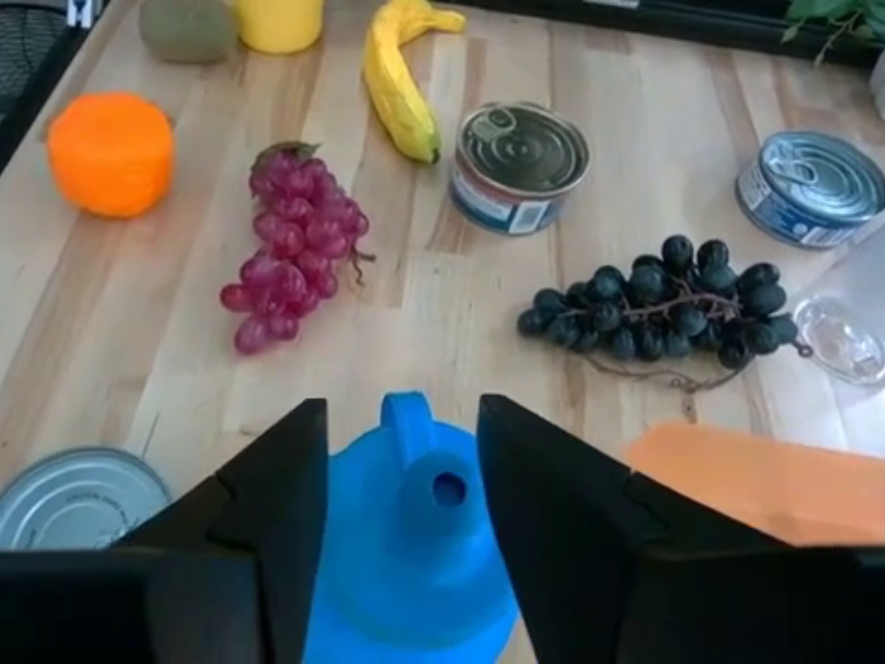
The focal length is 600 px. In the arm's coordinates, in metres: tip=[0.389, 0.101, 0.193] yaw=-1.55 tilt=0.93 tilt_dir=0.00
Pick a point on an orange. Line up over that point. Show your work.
Orange: at (109, 144)
Where the gripper would land: (371, 600)
Offset right in the image ~ -0.150 m
Offset up in the image ~ 0.229 m
Image right, in the arm's axes = (cos(yaw), sin(yaw)) = (cos(-1.55), sin(-1.55)) = (0.021, -1.000)
Image up, in the arm's axes = (-sin(yaw), cos(yaw)) = (1.000, 0.021)
Move = offset right * image right + offset up * image up = -0.150 * (0.021, -1.000) + 0.229 * (1.000, 0.021) = (0.226, 0.155) m
New position = tip + move = (0.389, 0.101) + (0.226, 0.155) = (0.615, 0.256) m
Distance to move = sqrt(0.226**2 + 0.155**2) = 0.274 m
Lined up before moving (within 0.02 m)? 0.274 >= 0.02, so no
